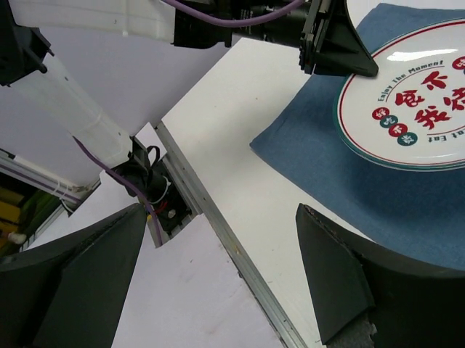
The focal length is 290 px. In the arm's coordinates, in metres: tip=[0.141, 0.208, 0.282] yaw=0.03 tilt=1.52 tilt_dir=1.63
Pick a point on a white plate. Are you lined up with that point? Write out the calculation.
White plate: pixel (401, 117)
Where the gripper would land if it went straight down: (350, 303)
Error right in the image ≈ 0.117 m
Error up in the image ≈ 0.168 m
Image right, in the arm's axes = (cos(yaw), sin(yaw)) = (cos(0.03), sin(0.03)) = (1.000, 0.030)
Image up, in the arm's axes = (-sin(yaw), cos(yaw)) = (-0.030, 1.000)
Move = error right * image right + error up * image up = 0.117 * (1.000, 0.030) + 0.168 * (-0.030, 1.000) = (0.112, 0.172) m
New position = tip + move = (0.141, 0.208) + (0.112, 0.172) = (0.253, 0.380) m
Length of the move = sqrt(0.112^2 + 0.172^2) = 0.205 m
Lined up (within 0.02 m)? 0.205 >= 0.02, so no
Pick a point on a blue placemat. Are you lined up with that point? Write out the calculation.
Blue placemat: pixel (410, 212)
Where the gripper would land if it went straight down: (350, 303)
Error right in the image ≈ 0.094 m
Error up in the image ≈ 0.093 m
Image right, in the arm's axes = (cos(yaw), sin(yaw)) = (cos(0.03), sin(0.03)) = (1.000, 0.030)
Image up, in the arm's axes = (-sin(yaw), cos(yaw)) = (-0.030, 1.000)
Move = error right * image right + error up * image up = 0.094 * (1.000, 0.030) + 0.093 * (-0.030, 1.000) = (0.091, 0.096) m
New position = tip + move = (0.141, 0.208) + (0.091, 0.096) = (0.232, 0.304) m
Length of the move = sqrt(0.091^2 + 0.096^2) = 0.132 m
Lined up (within 0.02 m)? 0.132 >= 0.02, so no
